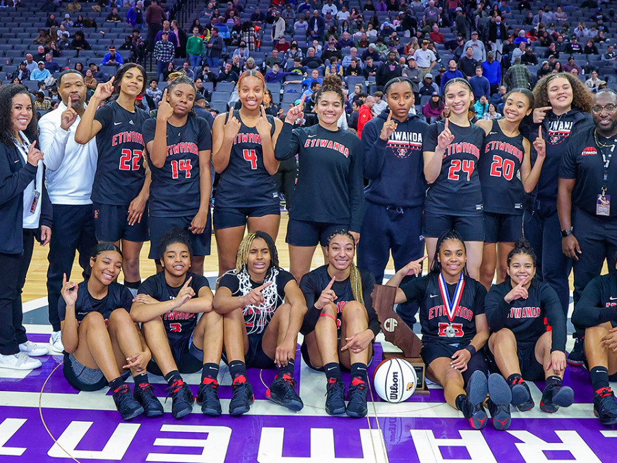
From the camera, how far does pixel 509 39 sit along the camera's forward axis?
17259mm

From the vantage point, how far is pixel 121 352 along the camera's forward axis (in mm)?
3661

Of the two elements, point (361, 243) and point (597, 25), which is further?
point (597, 25)

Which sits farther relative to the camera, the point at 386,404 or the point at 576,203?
the point at 576,203

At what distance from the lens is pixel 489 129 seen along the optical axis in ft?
14.8

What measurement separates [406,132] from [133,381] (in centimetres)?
228

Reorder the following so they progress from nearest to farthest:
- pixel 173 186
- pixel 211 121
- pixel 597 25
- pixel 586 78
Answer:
pixel 173 186
pixel 211 121
pixel 586 78
pixel 597 25

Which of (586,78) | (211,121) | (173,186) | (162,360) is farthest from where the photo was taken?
(586,78)

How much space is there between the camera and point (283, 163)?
711 cm

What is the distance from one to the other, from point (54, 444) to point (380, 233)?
2.41 m

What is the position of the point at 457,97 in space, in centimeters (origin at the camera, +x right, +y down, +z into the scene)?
(92, -82, 432)

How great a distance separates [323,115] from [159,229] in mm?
1234

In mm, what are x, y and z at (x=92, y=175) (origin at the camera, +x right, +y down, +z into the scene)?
(-1340, -348, 4269)

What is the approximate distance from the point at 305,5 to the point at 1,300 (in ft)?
53.1

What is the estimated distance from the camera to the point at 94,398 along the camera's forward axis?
12.2ft

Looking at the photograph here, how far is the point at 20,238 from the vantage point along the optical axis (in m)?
3.83

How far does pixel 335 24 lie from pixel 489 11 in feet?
14.4

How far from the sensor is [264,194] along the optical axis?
436 centimetres

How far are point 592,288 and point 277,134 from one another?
2.04 meters

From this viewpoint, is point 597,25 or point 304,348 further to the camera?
point 597,25

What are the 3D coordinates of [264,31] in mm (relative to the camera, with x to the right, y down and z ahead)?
(-1118, -5128, 17800)

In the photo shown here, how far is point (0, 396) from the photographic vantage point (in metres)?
3.66

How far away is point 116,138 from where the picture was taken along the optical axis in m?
4.22
